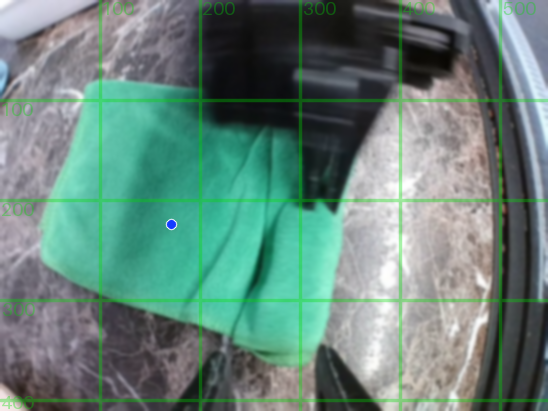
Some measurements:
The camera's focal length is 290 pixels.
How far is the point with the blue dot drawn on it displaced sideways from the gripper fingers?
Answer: 0.062 m to the left, approximately.
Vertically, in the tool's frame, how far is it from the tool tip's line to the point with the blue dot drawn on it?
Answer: Just 0.006 m up.
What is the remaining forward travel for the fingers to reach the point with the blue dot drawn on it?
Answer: Still 0.093 m.
